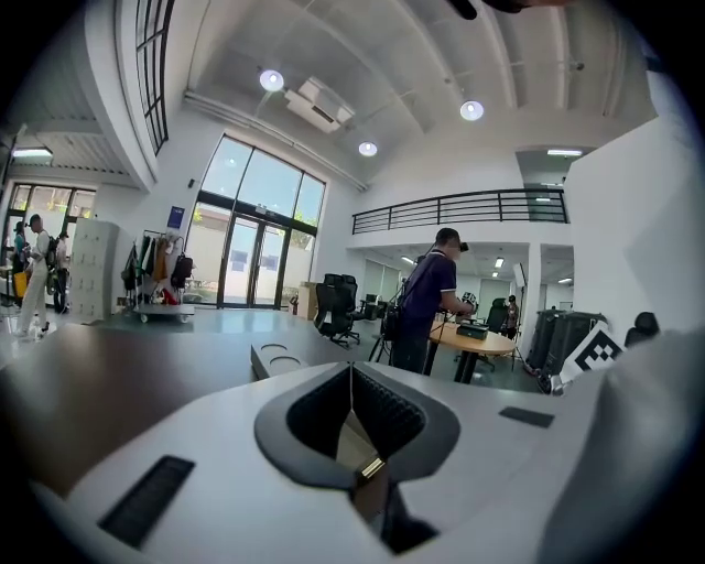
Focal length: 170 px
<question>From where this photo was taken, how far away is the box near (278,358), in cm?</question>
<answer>43.5 cm</answer>
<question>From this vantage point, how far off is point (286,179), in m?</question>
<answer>4.465 m</answer>
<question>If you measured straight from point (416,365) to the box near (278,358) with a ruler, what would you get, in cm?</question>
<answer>86.7 cm</answer>
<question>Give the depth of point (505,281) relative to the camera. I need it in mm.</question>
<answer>6419 mm</answer>
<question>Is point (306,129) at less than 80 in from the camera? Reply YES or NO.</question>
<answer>NO</answer>
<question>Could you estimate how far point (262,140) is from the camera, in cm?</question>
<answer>349.1 cm</answer>
